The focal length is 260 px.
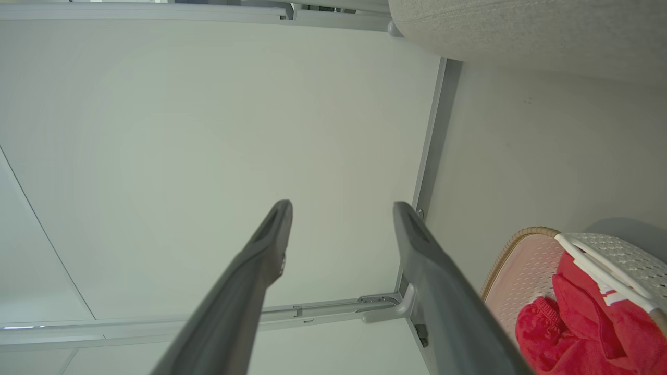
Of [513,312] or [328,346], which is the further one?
[328,346]

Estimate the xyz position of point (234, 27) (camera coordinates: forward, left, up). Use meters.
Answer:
(0.576, 0.228, 0.366)

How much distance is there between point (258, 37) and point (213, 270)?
28.83 inches

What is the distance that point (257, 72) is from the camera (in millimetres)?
624

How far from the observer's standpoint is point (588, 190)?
0.389m

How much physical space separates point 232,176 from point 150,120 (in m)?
0.245

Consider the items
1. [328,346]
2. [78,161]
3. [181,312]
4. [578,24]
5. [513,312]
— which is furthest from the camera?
[181,312]

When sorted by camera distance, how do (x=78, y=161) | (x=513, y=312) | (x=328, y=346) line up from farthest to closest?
(x=328, y=346)
(x=78, y=161)
(x=513, y=312)

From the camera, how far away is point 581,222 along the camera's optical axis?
1.308 feet

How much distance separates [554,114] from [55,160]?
1148 mm

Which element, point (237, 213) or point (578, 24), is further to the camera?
point (237, 213)

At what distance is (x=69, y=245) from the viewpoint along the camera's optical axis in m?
0.749

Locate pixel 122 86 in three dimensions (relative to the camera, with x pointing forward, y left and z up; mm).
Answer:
(594, 511, 240)

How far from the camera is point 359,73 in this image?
64.9cm

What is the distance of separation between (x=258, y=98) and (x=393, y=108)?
1.184 feet

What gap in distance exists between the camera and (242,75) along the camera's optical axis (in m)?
0.623

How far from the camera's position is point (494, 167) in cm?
58.9

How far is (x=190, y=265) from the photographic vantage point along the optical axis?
846 millimetres

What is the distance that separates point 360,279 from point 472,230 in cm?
46.5

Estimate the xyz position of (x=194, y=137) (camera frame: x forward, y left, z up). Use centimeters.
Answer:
(67.1, 37.0, 13.0)

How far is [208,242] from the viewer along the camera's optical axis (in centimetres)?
81.6

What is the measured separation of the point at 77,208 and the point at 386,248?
96.4cm
